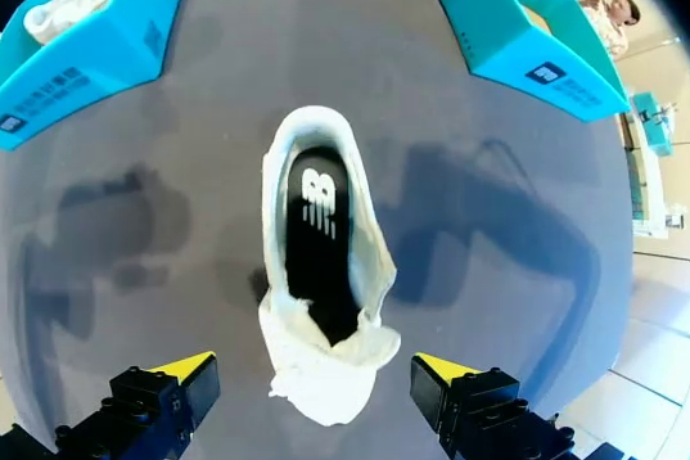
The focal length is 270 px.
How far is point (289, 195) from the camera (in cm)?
22.9
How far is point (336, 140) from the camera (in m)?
0.17
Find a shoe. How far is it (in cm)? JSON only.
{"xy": [328, 261], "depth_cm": 23.4}
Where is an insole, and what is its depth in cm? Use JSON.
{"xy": [319, 225], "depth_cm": 23.0}
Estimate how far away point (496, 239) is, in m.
0.29
